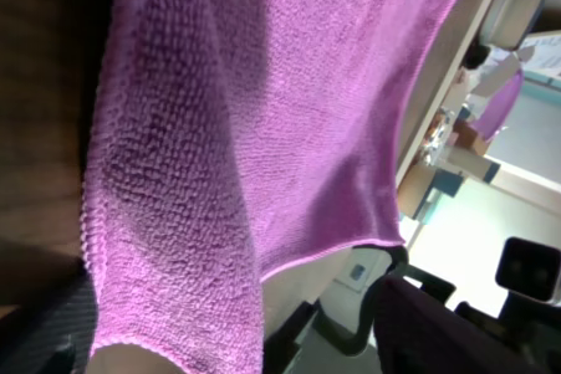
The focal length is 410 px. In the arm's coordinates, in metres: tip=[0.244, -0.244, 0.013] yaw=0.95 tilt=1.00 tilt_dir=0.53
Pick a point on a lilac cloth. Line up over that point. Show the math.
Lilac cloth: at (278, 20)
Spot straight below the gripper: (200, 276)
Gap right in the picture ~ 0.061 m
Gap up in the picture ~ 0.035 m
Picture right, in the arm's axes = (cos(yaw), sin(yaw)) = (cos(0.95), sin(0.95)) = (0.582, 0.813)
Picture up, in the arm's axes = (-sin(yaw), cos(yaw)) = (-0.813, 0.582)
Move = gap right * picture right + gap up * picture up = 0.061 * (0.582, 0.813) + 0.035 * (-0.813, 0.582) = (0.007, 0.070) m
Goal = tip + move = (0.244, -0.244) + (0.007, 0.070) = (0.251, -0.174) m
Distance to move = sqrt(0.007**2 + 0.070**2) = 0.070 m
Lined up already (within 0.02 m)? 0.070 >= 0.02, so no
